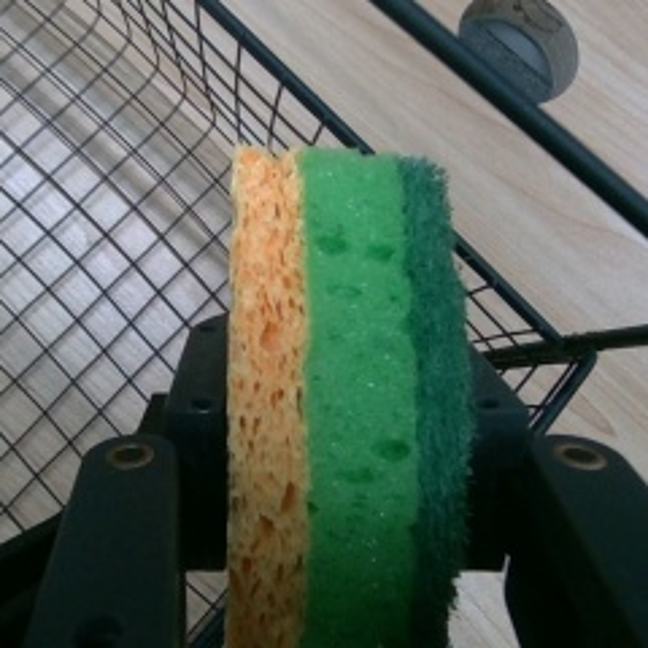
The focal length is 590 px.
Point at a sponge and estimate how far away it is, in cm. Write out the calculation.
Position in the image: (349, 398)
Endpoints: (230, 396), (467, 398)
Size in pixels = √((467 - 230)² + (398 - 396)²) = 237 px
Physical size ≈ 2.7 cm
Depth = focal length · physical size / size in pixels = 590 · 2.7 / 237 = 6.7 cm
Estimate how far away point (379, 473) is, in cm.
6.3
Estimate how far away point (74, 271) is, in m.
0.185
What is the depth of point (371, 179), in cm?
7.1
